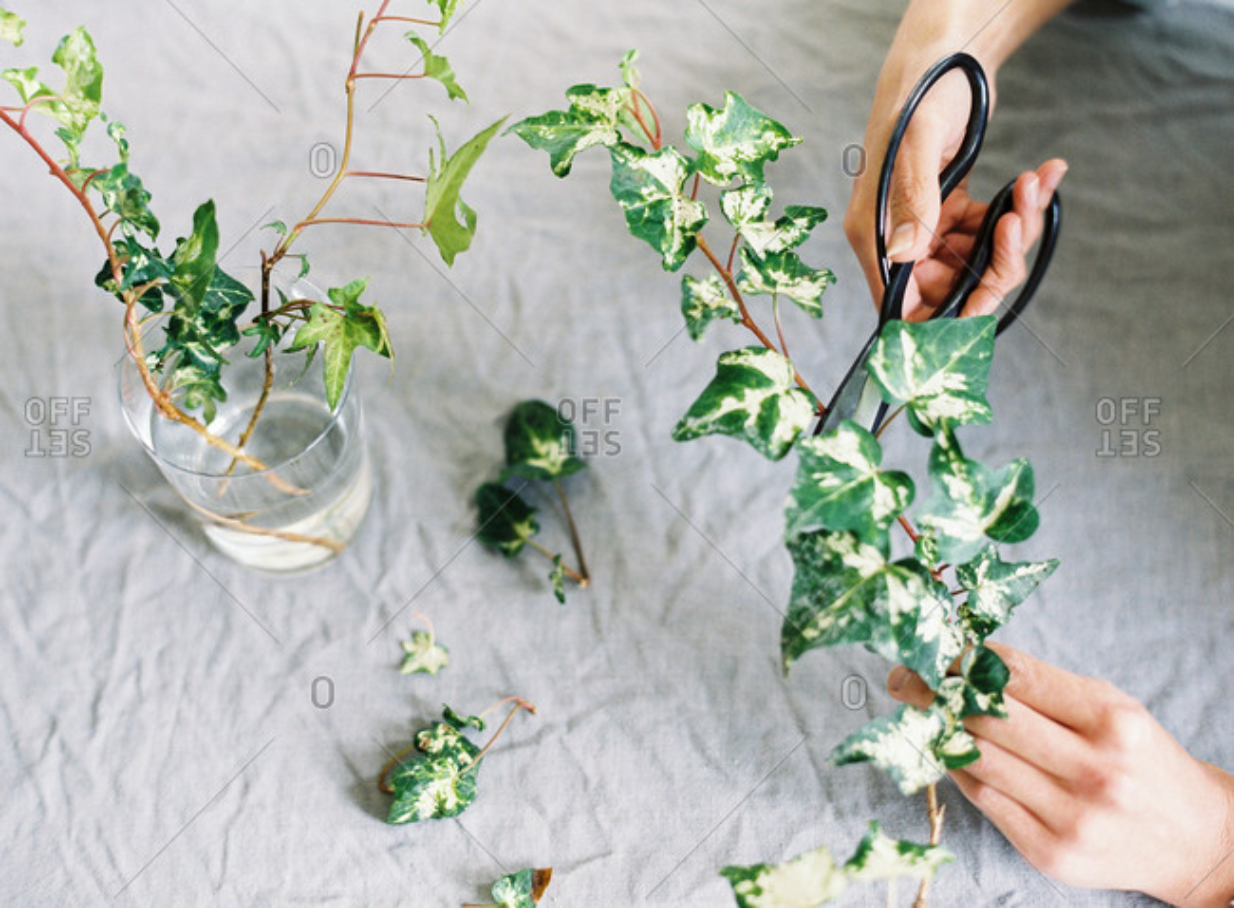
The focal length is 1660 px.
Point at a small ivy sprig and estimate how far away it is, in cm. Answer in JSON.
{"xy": [526, 466], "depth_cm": 76.0}
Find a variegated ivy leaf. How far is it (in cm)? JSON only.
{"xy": [866, 605], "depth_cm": 55.6}
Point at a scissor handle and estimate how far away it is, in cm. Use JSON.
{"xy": [948, 171], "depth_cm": 67.1}
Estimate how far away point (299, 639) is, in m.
0.74
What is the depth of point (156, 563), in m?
0.76
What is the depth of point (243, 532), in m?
0.73
